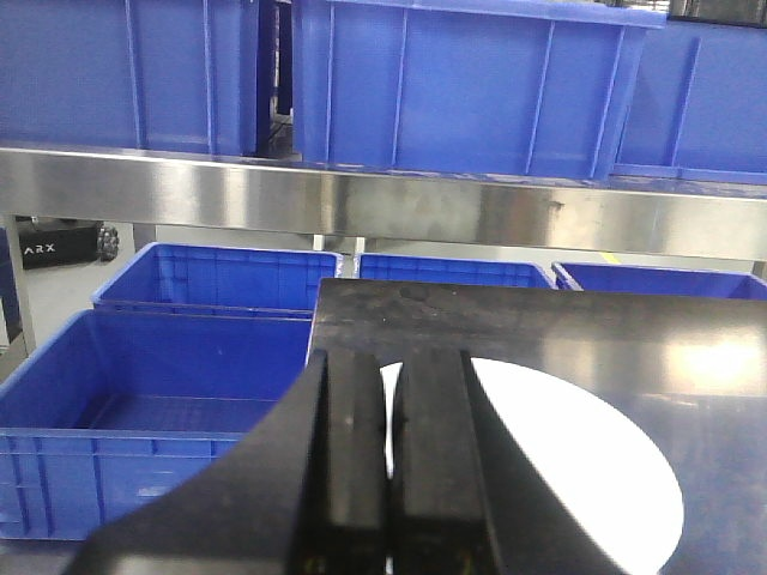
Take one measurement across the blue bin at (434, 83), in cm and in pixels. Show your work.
Physical span ≈ 30.3 cm
Endpoints: (295, 78), (632, 91)
Span in the image = √((632 − 295)² + (91 − 78)²) = 337 px
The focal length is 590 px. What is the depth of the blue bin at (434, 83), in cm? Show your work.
Depth = focal length × physical span ÷ span in the image = 590 × 30.3 ÷ 337 = 53.0 cm
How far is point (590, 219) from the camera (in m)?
0.56
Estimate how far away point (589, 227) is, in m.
0.56
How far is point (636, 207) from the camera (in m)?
0.56
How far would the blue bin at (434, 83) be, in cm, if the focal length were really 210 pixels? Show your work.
Depth = focal length × physical span ÷ span in the image = 210 × 30.3 ÷ 337 = 18.9 cm
